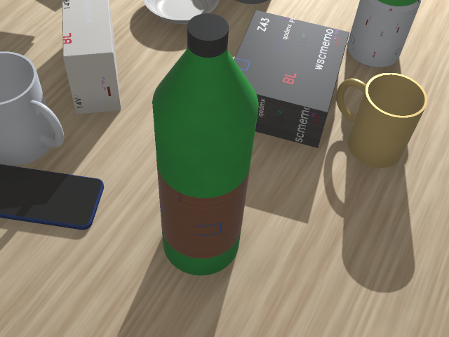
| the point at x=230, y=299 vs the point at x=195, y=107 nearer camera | The point at x=195, y=107 |
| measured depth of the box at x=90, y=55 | 0.690 m |
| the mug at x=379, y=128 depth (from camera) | 0.683 m |
